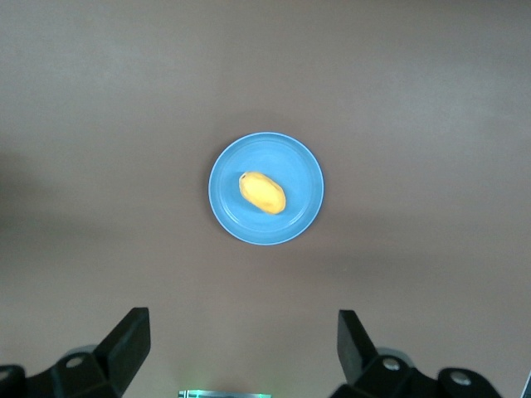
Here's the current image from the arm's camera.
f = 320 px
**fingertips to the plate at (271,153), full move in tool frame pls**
2.2 cm to the right; 9.4 cm up; 40.6 cm forward

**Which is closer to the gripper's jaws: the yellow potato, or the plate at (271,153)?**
The yellow potato

